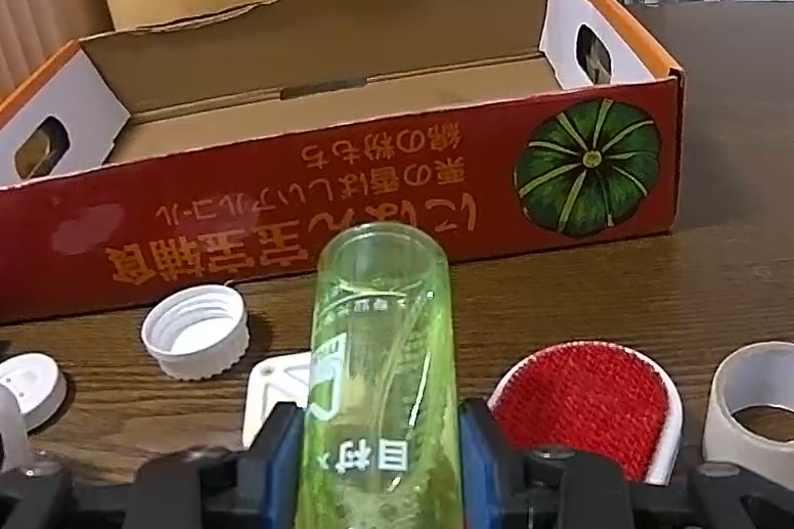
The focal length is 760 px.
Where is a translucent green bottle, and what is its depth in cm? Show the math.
Location: (378, 351)
Opposite edges: (306, 413), (456, 415)
Size in pixels = sqrt((456 - 306)^2 + (415 - 413)^2) = 150 px
True size: about 2.7 cm
Depth = focal length * true size / size in pixels = 760 * 2.7 / 150 = 13.7 cm
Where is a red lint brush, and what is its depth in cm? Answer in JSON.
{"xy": [581, 402], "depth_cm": 20.1}
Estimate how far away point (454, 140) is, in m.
0.281
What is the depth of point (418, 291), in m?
0.152
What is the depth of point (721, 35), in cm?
49.4
